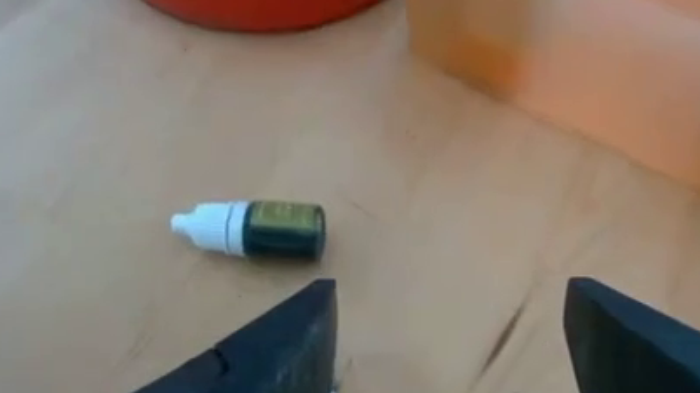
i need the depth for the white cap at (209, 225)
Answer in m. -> Looks like 0.175 m.
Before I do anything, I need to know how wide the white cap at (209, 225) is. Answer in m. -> My estimate is 0.014 m.
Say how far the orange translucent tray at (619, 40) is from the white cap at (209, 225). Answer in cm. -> Approximately 14.5 cm.
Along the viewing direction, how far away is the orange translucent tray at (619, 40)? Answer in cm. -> Around 18.4 cm.
